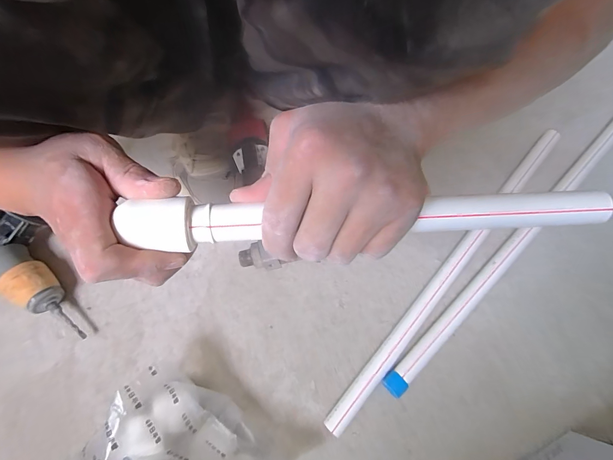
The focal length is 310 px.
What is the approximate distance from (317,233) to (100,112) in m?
0.192

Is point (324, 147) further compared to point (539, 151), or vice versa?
point (539, 151)

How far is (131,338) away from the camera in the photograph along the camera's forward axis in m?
0.433

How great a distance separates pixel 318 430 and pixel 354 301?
0.552 feet

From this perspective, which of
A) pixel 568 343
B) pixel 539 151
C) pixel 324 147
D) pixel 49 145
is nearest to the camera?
pixel 324 147

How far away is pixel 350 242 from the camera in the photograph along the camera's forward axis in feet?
0.607

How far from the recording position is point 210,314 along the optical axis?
0.449 m

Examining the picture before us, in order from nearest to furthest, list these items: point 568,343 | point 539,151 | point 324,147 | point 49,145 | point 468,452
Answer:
point 324,147
point 49,145
point 468,452
point 568,343
point 539,151

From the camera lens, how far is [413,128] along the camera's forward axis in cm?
21.2

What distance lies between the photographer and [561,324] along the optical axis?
0.438 metres

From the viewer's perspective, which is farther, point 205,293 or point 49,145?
point 205,293

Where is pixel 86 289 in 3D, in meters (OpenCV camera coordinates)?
(-0.321, 0.087, 0.458)

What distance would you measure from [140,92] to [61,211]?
0.453 feet

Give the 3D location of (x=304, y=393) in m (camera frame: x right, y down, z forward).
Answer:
(-0.003, 0.215, 0.411)

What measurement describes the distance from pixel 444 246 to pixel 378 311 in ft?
0.492

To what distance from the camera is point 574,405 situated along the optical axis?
399 millimetres

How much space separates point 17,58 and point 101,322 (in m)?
0.381

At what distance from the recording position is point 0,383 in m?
0.418

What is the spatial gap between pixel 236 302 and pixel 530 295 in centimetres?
42.8

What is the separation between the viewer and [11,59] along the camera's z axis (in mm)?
158

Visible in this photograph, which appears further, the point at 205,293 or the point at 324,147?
the point at 205,293

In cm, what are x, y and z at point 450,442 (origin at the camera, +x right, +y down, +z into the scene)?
(17.8, 26.2, 38.6)

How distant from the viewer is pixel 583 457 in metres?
0.344
